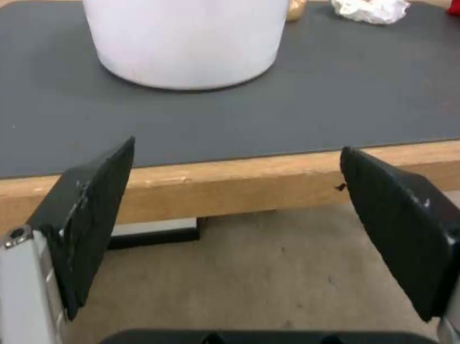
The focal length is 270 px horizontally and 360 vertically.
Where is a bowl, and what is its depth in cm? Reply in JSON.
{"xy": [186, 15], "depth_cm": 19.3}
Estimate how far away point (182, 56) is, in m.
0.210
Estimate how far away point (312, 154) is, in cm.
17.4
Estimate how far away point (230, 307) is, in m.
0.922
